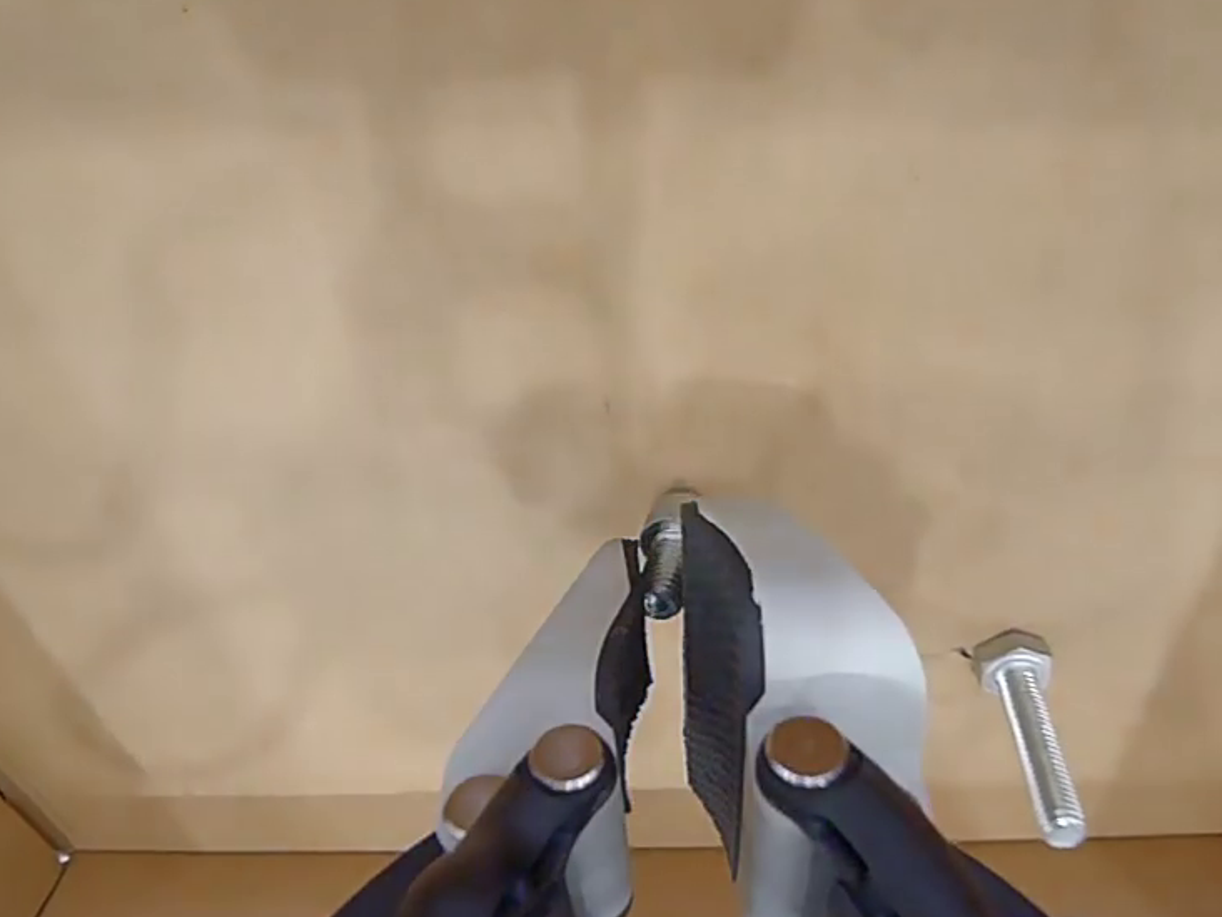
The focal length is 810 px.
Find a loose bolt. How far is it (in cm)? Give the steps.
Position in the image: (1030, 735)
Edge pixels: (998, 635), (1087, 834)
Size in the image = √((1087 − 998)² + (834 − 635)²) = 218 px
Physical size ≈ 3.9 cm
Distance = focal length × physical size / size in the image = 810 × 3.9 / 218 = 14.5 cm
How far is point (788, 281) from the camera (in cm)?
10.9
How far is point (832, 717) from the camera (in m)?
0.09
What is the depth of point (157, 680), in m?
0.16
